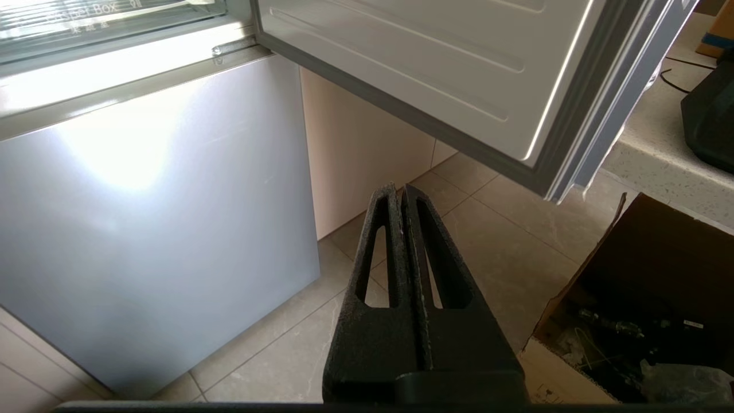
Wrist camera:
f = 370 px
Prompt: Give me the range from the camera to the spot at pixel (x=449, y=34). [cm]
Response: About 37.3 centimetres from the camera.

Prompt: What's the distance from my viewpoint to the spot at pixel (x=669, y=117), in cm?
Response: That's 44.4 centimetres.

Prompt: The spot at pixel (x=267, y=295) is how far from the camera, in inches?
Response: Somewhere near 42.1 inches.

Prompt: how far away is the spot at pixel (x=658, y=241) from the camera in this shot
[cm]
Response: I'd estimate 105.1 centimetres.

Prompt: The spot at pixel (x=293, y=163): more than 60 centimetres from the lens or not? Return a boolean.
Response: True

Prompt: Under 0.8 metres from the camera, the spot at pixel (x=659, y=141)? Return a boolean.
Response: True

